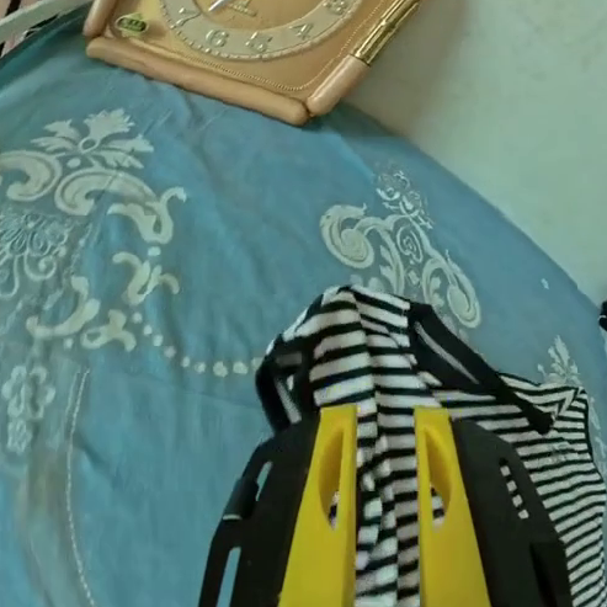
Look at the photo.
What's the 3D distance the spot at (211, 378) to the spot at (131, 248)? 141 millimetres.
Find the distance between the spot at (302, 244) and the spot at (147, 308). 179 millimetres.
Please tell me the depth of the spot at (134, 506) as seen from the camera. 192 millimetres.
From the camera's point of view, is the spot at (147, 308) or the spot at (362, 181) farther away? The spot at (362, 181).
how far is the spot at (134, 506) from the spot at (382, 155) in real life 602 millimetres.
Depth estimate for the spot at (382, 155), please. 587 millimetres.
